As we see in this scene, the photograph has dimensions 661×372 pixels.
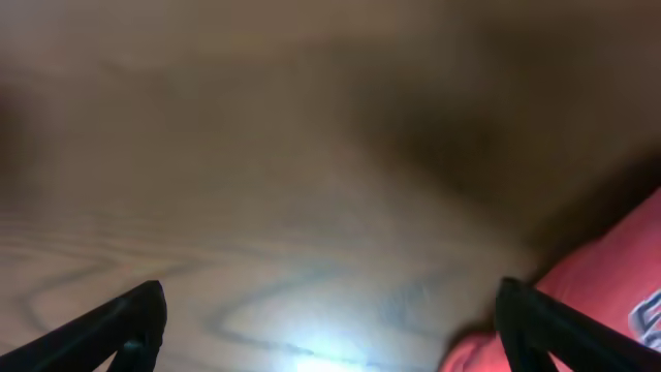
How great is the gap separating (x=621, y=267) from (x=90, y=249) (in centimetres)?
38.8

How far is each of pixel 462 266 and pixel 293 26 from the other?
0.787ft

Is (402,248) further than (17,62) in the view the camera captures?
No

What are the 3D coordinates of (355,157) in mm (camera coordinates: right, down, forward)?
(22, -21, 261)

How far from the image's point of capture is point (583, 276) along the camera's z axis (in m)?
0.180

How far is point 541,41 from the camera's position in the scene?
246mm

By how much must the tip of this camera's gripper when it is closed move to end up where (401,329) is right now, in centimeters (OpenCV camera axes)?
(5.1, 6.6, 13.7)

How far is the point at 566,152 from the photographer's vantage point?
229mm

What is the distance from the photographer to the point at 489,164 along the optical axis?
0.239m

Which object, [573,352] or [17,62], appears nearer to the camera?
[573,352]

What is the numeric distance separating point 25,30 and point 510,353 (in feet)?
1.712

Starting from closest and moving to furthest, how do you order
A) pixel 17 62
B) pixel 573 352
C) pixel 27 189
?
pixel 573 352, pixel 27 189, pixel 17 62

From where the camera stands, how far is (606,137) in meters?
0.225

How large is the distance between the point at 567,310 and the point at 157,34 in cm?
37.9

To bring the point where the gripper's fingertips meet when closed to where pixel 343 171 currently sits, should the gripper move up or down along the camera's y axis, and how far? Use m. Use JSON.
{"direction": "up", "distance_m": 0.045}

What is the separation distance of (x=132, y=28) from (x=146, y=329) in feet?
1.149

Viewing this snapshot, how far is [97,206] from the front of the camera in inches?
12.03

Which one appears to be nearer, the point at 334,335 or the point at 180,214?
the point at 334,335

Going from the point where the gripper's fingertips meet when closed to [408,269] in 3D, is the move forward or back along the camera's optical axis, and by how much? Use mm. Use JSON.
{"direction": "forward", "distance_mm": 143}

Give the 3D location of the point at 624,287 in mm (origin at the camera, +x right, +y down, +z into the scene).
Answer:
(150, 52, 168)

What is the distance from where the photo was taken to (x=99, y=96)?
32.8cm

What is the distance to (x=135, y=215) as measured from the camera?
0.967ft

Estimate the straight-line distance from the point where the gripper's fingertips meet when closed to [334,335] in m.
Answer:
0.163

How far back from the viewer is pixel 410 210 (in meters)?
0.245

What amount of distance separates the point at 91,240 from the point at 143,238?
5.5 centimetres

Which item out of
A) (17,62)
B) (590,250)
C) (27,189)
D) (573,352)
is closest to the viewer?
(573,352)

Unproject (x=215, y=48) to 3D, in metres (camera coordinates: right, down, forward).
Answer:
(-0.104, -0.126, 0.309)
